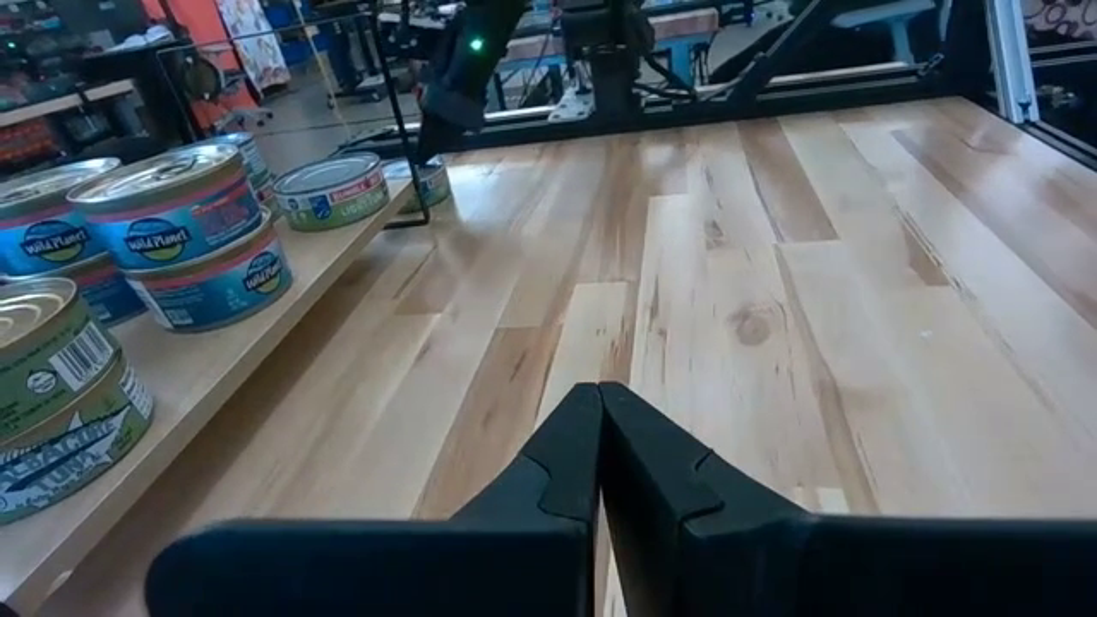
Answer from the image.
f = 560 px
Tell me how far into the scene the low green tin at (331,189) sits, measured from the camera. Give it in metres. 0.412 m from the camera.
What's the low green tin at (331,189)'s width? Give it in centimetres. Best guess: 8.2 cm.
